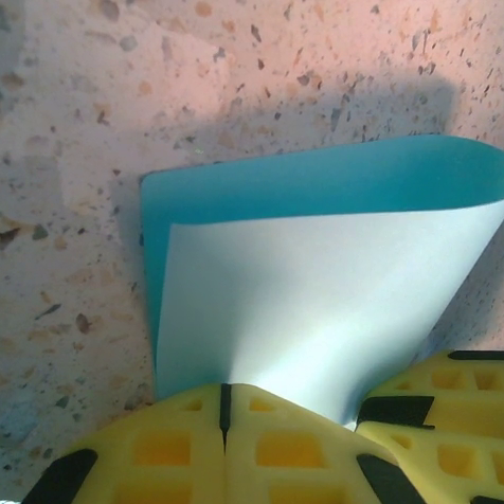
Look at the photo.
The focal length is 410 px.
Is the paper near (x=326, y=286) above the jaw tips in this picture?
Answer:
Yes.
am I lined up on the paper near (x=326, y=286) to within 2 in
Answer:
Yes.
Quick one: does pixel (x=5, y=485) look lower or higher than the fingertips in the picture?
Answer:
Lower.
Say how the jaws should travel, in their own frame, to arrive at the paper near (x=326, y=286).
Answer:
0.9 in right / 1.0 in up / 0.5 in forward.
